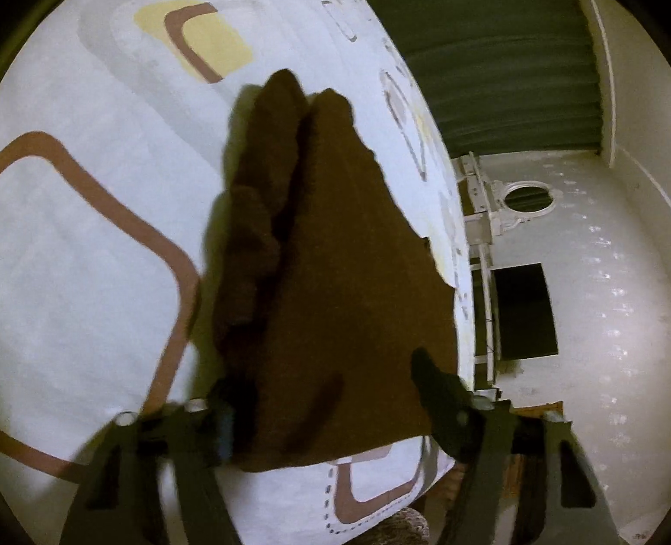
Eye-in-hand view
**Question:** Point to a black rectangular screen, then give the depth in cm. If something is missing from the image, reply unknown.
**Answer:** (525, 311), 163.5 cm

**Question:** Checking: how far is the spot at (250, 218) from my camera right now?
**Answer:** around 10.1 cm

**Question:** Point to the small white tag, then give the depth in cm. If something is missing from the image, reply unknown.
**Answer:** unknown

**Question:** Where along the depth axis is the spot at (328, 74), counting from the camera?
**Answer:** around 21.9 cm

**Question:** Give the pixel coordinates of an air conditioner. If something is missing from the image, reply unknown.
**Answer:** unknown

